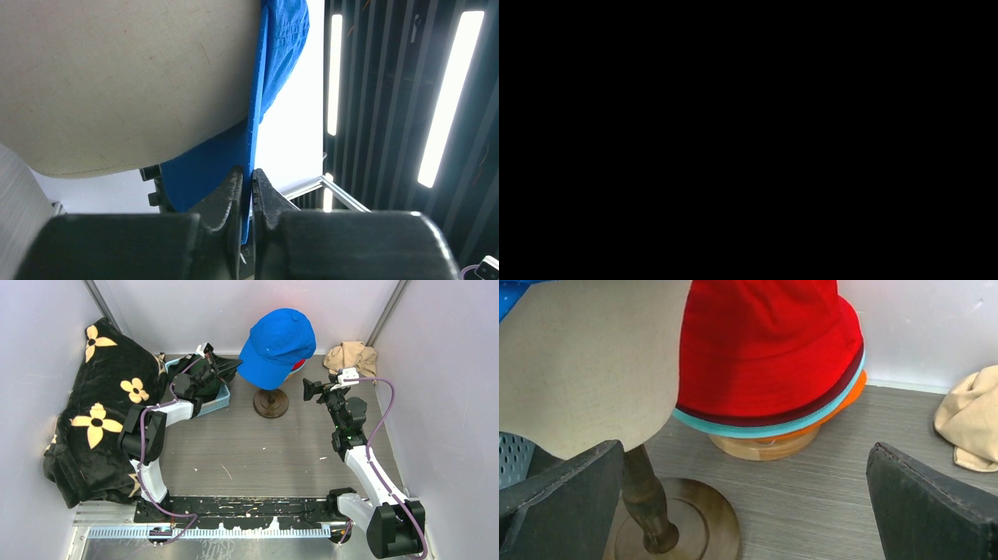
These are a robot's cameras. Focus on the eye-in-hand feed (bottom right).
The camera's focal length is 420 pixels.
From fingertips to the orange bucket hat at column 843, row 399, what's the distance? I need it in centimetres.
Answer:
32.1 centimetres
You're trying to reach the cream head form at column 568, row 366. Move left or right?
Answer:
Left
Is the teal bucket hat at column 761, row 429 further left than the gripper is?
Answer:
No
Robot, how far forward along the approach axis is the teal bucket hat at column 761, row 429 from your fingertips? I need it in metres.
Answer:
0.158 metres
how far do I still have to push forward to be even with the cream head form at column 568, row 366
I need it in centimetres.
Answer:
5.4 centimetres
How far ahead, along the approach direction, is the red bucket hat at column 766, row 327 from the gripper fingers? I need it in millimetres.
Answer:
198 millimetres
